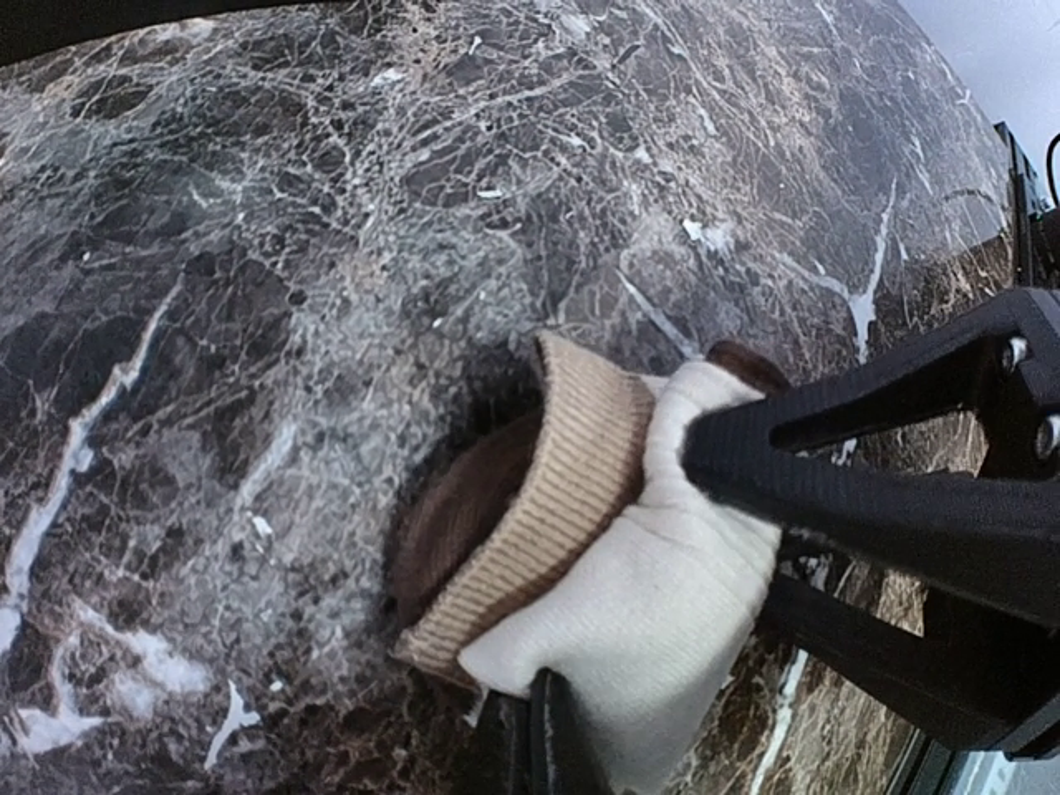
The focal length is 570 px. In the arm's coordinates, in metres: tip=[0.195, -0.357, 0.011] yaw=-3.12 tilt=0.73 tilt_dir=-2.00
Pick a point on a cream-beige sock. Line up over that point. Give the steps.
Cream-beige sock: at (663, 580)
Spot straight below the gripper: (508, 683)
Error right in the image ≈ 0.015 m
Error up in the image ≈ 0.021 m
Image right, in the arm's axes = (cos(yaw), sin(yaw)) = (cos(-3.12), sin(-3.12)) = (-1.000, -0.022)
Image up, in the arm's axes = (-sin(yaw), cos(yaw)) = (0.022, -1.000)
Move = error right · image right + error up · image up = 0.015 · (-1.000, -0.022) + 0.021 · (0.022, -1.000) = (-0.015, -0.021) m
New position = tip + move = (0.195, -0.357) + (-0.015, -0.021) = (0.180, -0.378) m
Length of the move = √((-0.015)² + (-0.021)²) = 0.026 m
Lined up before the move (within 0.02 m)? 0.026 ≥ 0.02, so no
